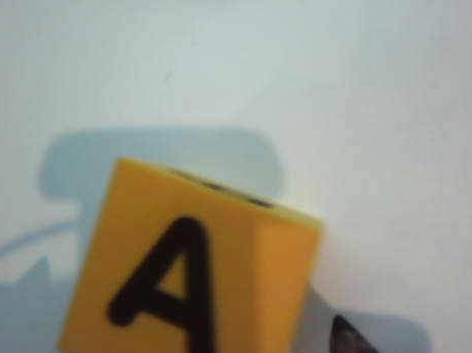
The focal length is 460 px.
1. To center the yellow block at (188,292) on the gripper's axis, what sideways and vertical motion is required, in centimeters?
0.9 right / 0.5 up
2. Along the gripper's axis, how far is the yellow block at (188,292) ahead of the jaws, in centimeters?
0.6
